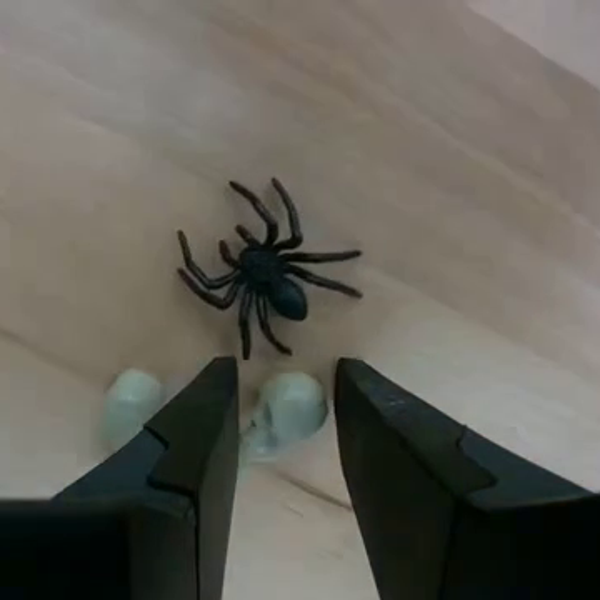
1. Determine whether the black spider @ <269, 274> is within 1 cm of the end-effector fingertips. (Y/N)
N
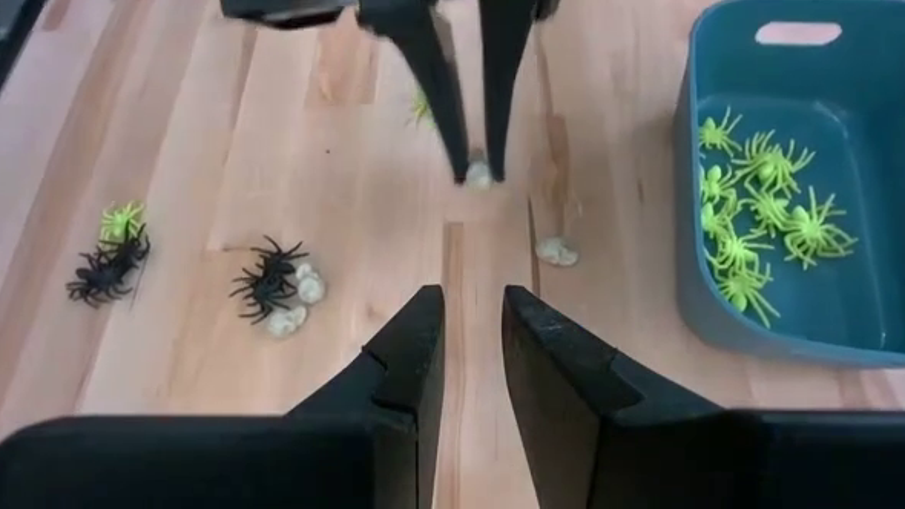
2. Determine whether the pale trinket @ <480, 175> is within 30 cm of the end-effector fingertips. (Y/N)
Y
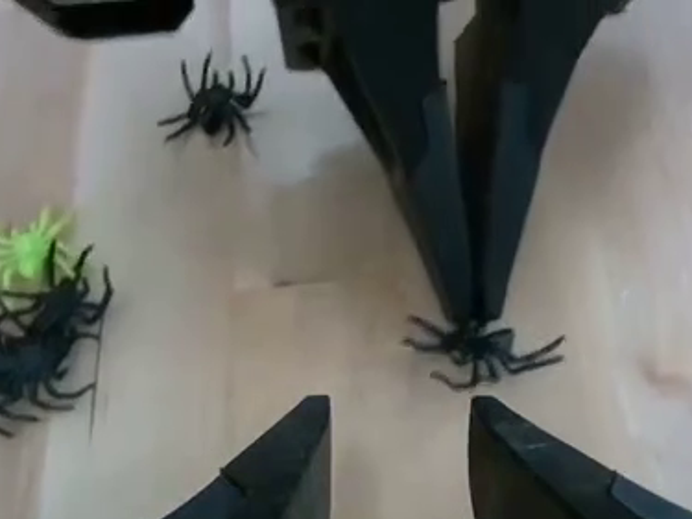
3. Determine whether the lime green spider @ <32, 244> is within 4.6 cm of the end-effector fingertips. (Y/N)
N
